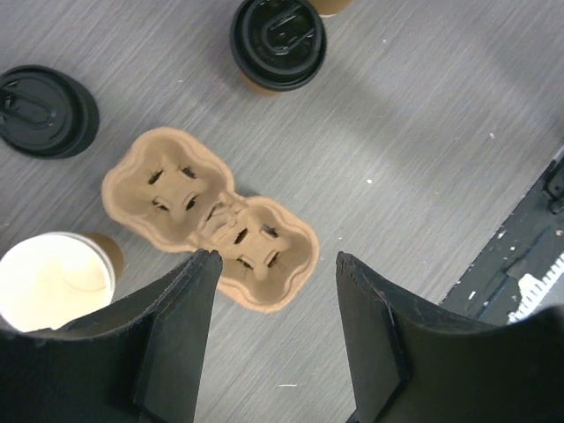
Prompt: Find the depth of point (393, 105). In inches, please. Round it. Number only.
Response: 17

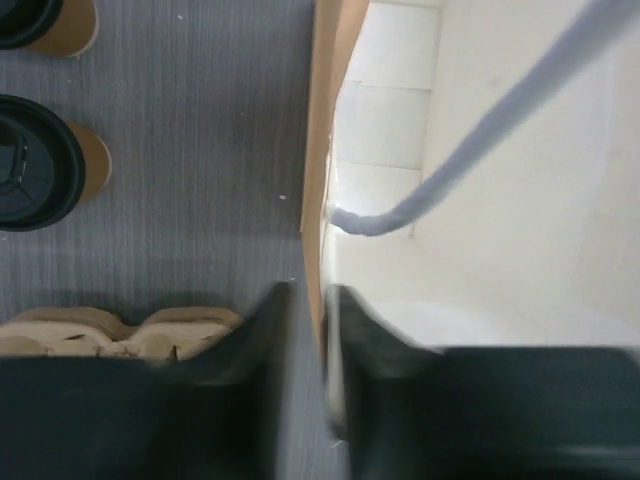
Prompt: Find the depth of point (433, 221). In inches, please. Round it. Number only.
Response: 13

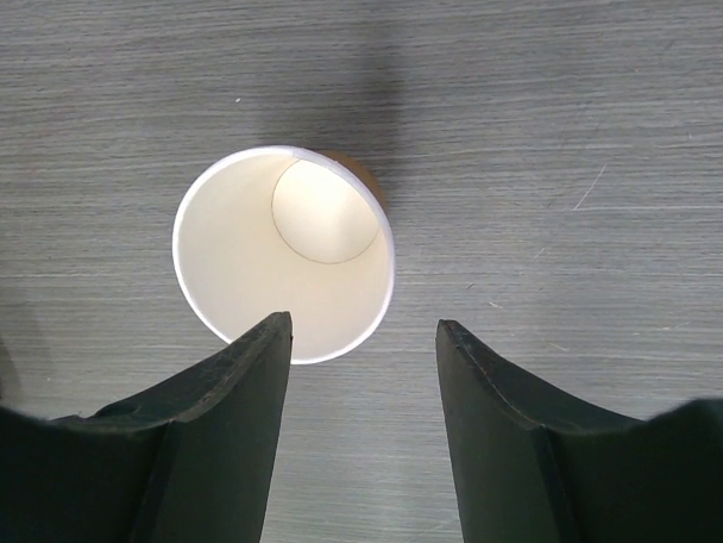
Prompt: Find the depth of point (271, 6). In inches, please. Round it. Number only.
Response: 9

